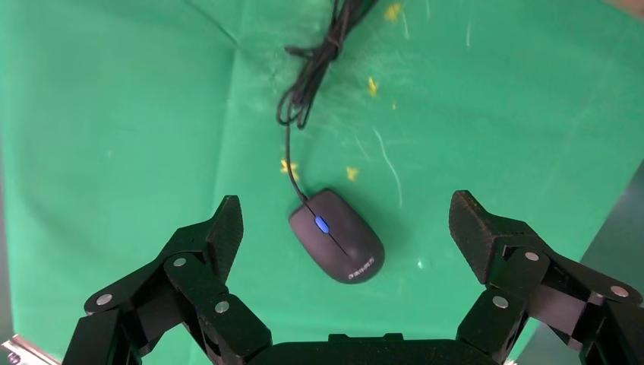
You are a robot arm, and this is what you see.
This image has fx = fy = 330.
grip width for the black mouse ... 2 inches
